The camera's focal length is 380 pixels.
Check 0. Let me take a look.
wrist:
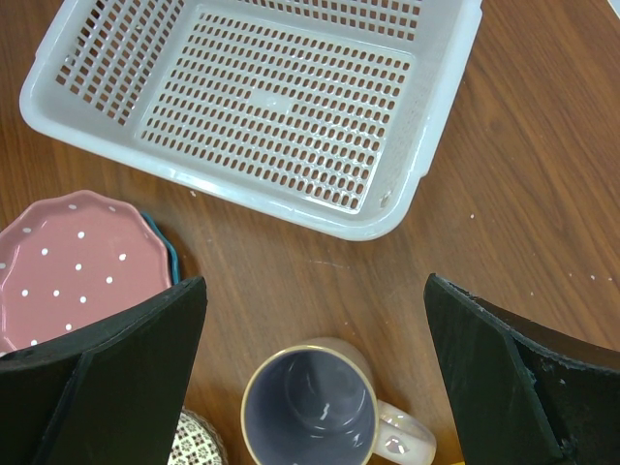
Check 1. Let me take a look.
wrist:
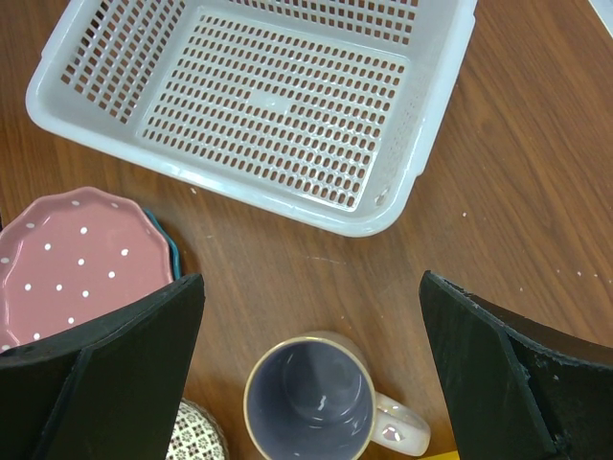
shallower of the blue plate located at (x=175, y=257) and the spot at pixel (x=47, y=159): the blue plate located at (x=175, y=257)
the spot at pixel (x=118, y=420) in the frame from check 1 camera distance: 9 centimeters
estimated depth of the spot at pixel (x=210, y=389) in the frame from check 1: 36 centimeters
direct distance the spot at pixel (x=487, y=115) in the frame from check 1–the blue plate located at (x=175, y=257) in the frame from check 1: 35 centimeters
